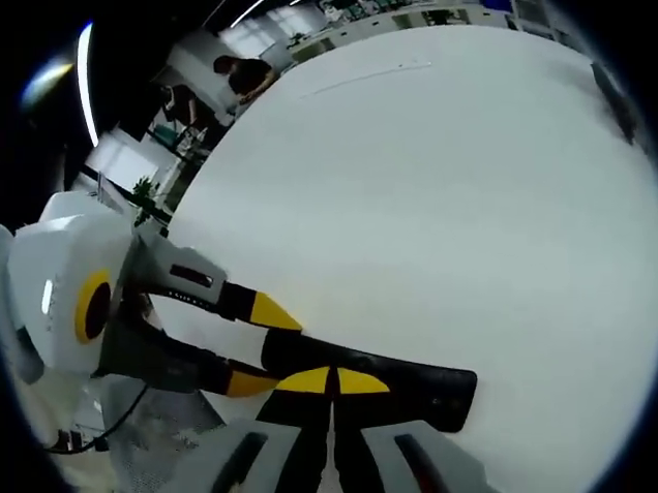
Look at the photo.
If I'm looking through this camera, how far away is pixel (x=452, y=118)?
roughly 17.6 cm
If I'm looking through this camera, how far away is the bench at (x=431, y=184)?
roughly 15.9 cm
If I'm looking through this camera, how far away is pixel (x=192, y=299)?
roughly 10.9 cm
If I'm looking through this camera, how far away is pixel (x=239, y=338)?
roughly 19.5 cm
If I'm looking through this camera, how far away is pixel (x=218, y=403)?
roughly 17.1 cm
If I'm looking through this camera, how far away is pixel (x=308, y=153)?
roughly 27.3 cm
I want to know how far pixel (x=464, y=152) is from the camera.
roughly 15.4 cm
